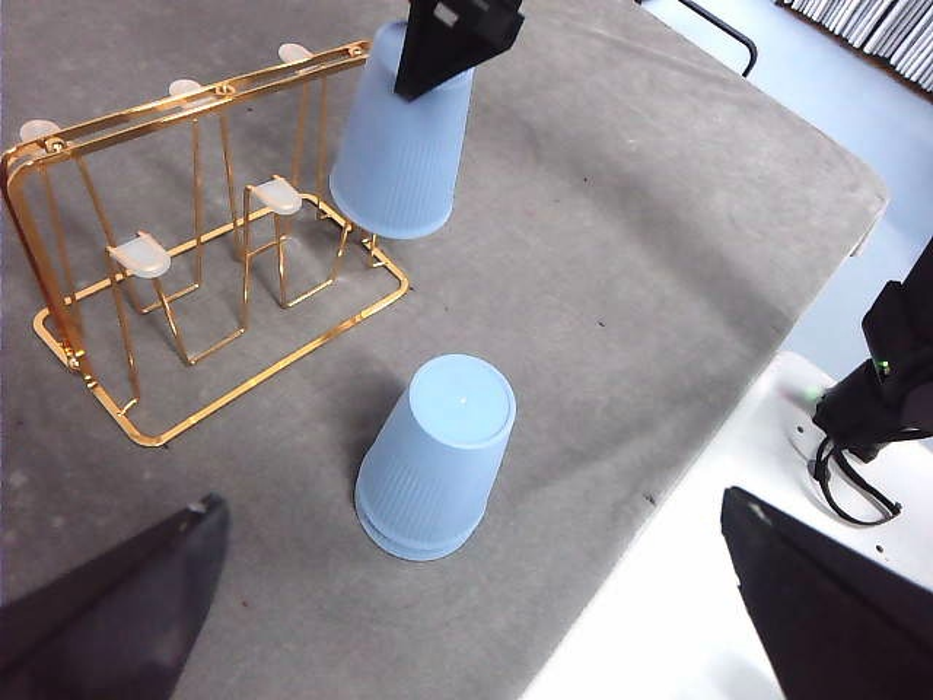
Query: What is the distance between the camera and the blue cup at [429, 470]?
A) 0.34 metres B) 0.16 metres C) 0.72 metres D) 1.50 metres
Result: A
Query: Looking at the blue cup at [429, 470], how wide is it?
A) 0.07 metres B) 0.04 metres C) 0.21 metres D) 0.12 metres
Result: A
